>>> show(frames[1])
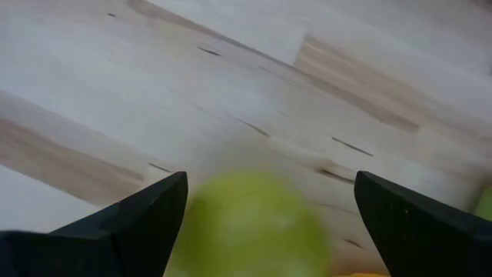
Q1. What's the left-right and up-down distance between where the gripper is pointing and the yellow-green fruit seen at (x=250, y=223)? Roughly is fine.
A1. 1 centimetre to the left; 4 centimetres down

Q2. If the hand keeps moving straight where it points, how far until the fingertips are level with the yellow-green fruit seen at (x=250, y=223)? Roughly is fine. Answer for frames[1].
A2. 3 centimetres

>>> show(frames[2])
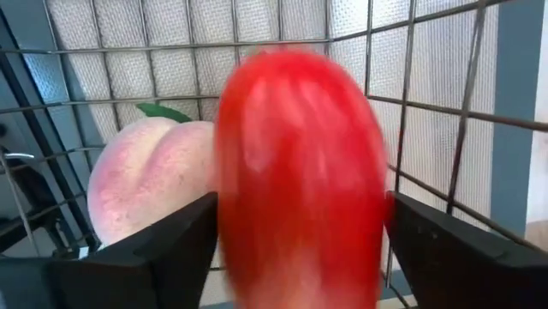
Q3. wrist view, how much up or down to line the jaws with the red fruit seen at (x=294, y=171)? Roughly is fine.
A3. 2 centimetres up

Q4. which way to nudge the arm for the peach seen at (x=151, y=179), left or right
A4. Left

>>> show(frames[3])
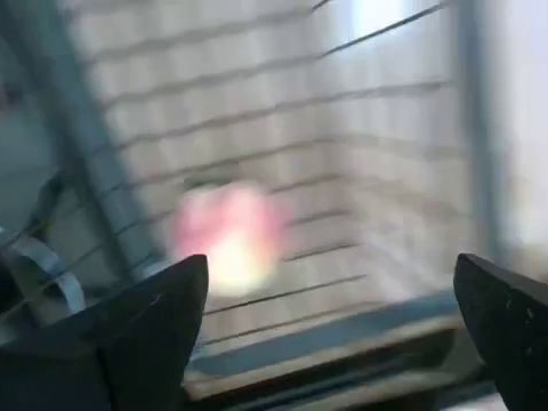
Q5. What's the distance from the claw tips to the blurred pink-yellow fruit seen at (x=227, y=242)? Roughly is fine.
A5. 12 centimetres

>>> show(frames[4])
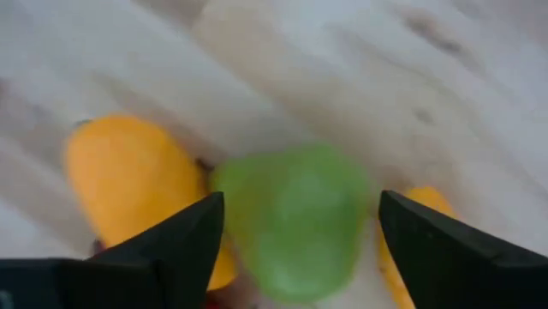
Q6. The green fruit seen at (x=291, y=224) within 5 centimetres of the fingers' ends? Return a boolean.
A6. True

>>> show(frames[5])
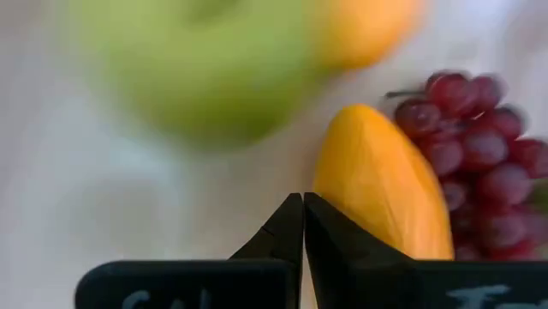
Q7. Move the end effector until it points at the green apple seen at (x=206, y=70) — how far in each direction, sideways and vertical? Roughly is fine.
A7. 4 centimetres to the left; 5 centimetres up

